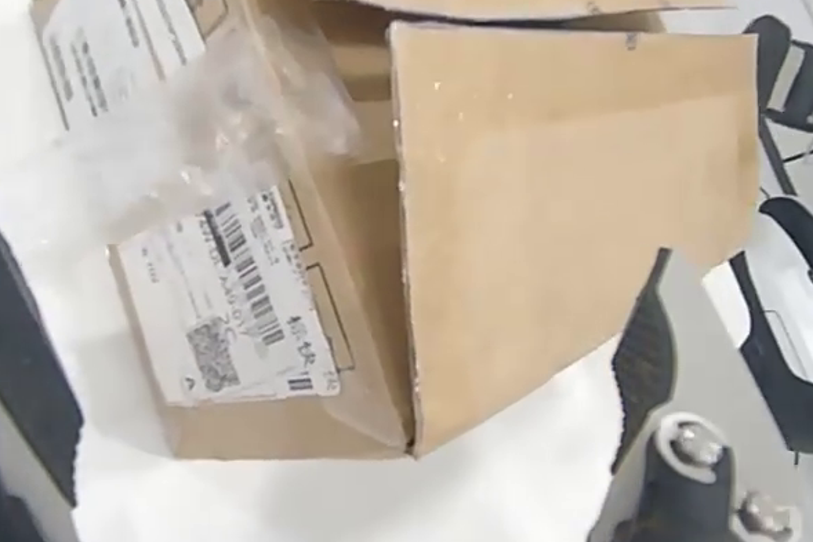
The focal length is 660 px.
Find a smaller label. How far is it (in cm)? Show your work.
Position in the image: (218, 290)
Opposite edges: (194, 214), (255, 399)
Apparent span = √((255 - 194)² + (399 - 214)²) = 195 px
True span ≈ 6.9 cm
Depth = focal length · true span / apparent span = 660 · 6.9 / 195 = 23.4 cm
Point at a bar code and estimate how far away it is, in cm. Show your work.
Position in the image: (231, 229)
Opposite edges: (219, 204), (276, 345)
Apparent span = √((276 - 219)² + (345 - 204)²) = 152 px
True span ≈ 5.0 cm
Depth = focal length · true span / apparent span = 660 · 5.0 / 152 = 21.7 cm
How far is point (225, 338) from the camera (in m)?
0.239
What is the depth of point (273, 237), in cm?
20.4
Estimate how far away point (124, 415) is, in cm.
30.1
